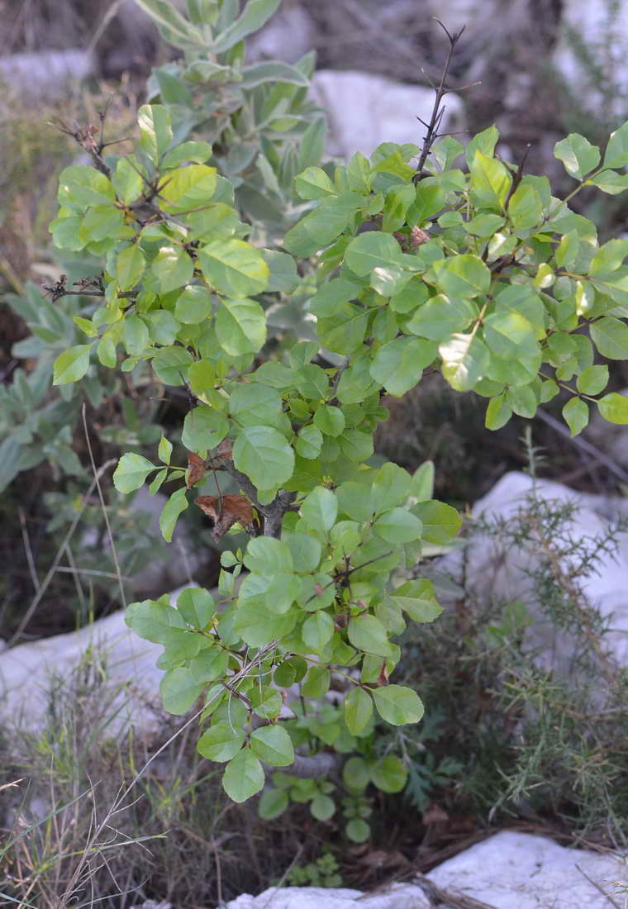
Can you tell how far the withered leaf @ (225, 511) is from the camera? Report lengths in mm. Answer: 771 millimeters
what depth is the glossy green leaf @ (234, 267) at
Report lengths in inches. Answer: 24.9 inches
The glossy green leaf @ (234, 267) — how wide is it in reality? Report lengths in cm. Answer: 2.8 centimeters
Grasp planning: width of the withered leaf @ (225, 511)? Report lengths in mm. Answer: 28 millimeters
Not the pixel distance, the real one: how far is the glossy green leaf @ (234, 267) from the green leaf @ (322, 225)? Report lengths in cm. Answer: 8.3 centimeters
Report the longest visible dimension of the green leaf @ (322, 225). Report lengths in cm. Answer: 5.0 centimeters
